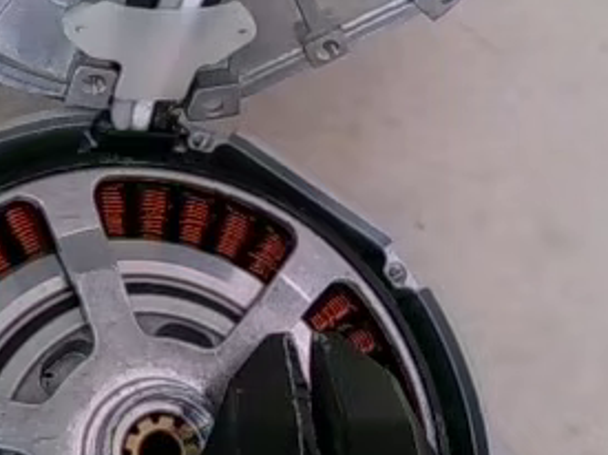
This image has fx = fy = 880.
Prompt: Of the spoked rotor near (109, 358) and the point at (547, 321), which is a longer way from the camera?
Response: The point at (547, 321).

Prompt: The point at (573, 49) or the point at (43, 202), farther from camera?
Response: The point at (573, 49).

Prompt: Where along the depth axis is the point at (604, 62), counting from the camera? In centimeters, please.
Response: 18.0 cm.

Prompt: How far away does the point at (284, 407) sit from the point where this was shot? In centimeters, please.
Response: 8.5 cm.

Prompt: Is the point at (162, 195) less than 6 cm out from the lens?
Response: No.

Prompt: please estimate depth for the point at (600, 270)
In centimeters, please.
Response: 16.6 cm.

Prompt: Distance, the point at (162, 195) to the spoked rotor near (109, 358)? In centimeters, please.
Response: 2.1 cm.

